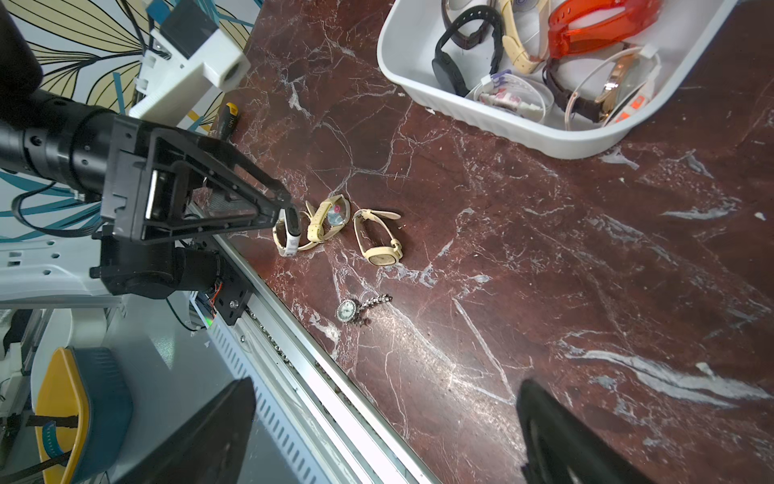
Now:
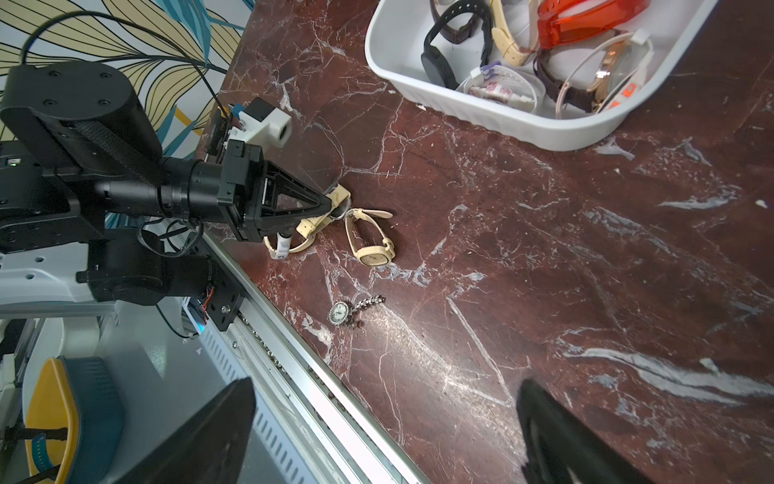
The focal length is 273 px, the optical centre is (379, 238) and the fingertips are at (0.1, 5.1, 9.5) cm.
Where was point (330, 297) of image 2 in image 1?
[337, 295]
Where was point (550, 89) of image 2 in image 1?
[558, 98]
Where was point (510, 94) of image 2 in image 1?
[519, 103]
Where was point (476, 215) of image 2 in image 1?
[483, 219]
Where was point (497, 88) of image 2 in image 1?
[507, 96]
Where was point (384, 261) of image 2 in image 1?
[391, 262]
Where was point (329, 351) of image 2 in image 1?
[336, 347]
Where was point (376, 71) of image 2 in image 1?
[387, 74]
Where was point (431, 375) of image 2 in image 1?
[436, 373]
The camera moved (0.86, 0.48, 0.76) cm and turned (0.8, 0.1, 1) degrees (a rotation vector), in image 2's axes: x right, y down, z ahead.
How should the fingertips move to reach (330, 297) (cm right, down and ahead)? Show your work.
Same point in image 1: (337, 295)
Lens distortion: small
With the camera's turn undone = (337, 295) rotated by (-0.8, -0.1, -1) degrees = (337, 300)
Parallax in x = 337 − 330 = 7 px, too small to triangulate
Estimated depth ≈ 33.3 cm
Right of the camera ≈ -6.0 cm
Down from the camera ≈ 6.8 cm
From the fingertips = (right, down, depth) − fingertips = (-6.0, 6.8, 33.3) − (0.1, 5.1, 9.5) = (-6.1, 1.7, 23.8) cm
Between the fingers? no
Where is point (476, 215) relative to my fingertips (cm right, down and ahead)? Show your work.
Same point in image 1: (483, 219)
Lens distortion: small
With the camera's turn undone = (483, 219) rotated by (-0.8, -0.1, -1) degrees = (482, 221)
Parallax in x = 482 − 476 = 6 px, too small to triangulate
Estimated depth ≈ 26.0 cm
Right of the camera ≈ 9.3 cm
Down from the camera ≈ -2.0 cm
From the fingertips = (right, down, depth) − fingertips = (9.3, -2.0, 26.0) − (0.1, 5.1, 9.5) = (9.2, -7.1, 16.5) cm
Between the fingers? no
